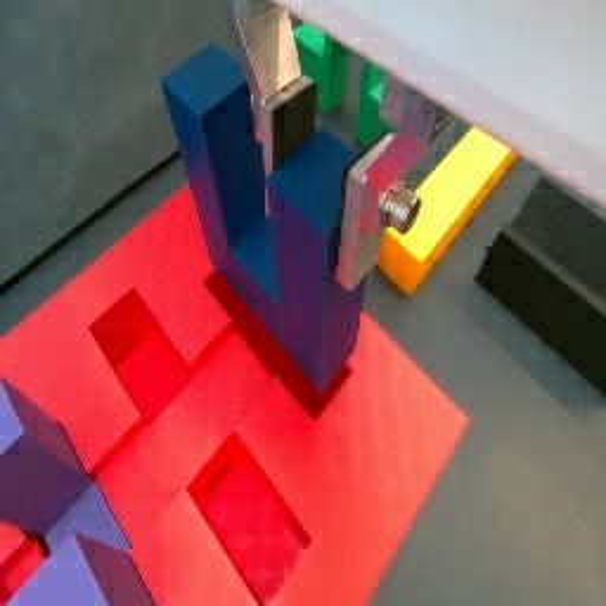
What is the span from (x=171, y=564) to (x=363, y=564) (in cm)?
9.4

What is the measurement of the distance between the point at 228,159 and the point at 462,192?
21.8 cm

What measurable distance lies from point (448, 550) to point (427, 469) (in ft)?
0.21

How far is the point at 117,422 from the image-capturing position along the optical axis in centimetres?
20.9

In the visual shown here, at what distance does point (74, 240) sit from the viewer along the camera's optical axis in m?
0.33

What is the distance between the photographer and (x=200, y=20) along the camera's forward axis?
14.59 inches

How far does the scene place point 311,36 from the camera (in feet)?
1.27

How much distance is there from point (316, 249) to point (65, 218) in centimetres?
28.7

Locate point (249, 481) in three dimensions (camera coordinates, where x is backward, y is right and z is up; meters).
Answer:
(-0.239, -0.030, -0.085)

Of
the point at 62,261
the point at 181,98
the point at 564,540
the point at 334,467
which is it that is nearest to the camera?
the point at 181,98

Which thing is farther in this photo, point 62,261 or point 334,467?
point 62,261

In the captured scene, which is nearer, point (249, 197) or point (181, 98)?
point (181, 98)

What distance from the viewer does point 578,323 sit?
265mm

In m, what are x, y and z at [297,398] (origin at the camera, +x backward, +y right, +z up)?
(-0.224, 0.001, -0.042)

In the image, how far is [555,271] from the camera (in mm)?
262

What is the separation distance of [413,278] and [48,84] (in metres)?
0.33

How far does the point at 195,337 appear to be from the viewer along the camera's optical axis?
0.23m

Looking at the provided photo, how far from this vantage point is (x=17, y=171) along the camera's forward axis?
30.3 cm

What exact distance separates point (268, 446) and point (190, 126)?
0.13 metres

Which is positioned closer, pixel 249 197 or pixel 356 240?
pixel 356 240

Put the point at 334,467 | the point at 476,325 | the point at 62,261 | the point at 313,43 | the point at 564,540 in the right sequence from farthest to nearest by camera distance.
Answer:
the point at 313,43, the point at 62,261, the point at 476,325, the point at 564,540, the point at 334,467

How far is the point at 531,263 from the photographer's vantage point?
0.889ft

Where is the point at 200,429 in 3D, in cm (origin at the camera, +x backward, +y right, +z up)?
(-21.8, -5.6, -5.5)
